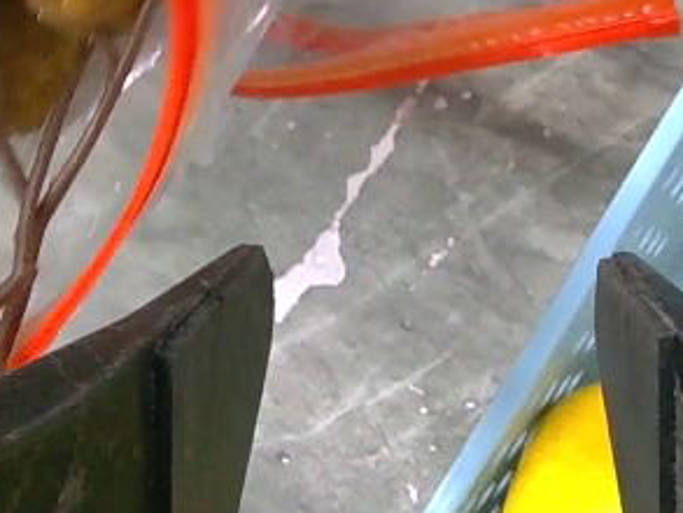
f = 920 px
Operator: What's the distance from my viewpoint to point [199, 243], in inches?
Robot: 12.7 in
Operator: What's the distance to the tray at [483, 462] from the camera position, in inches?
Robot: 7.7 in
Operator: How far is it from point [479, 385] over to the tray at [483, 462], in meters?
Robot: 0.086 m
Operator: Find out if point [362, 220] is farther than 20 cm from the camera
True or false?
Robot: True
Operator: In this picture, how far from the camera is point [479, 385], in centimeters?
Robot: 28.2 cm
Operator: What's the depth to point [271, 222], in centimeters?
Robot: 31.1 cm
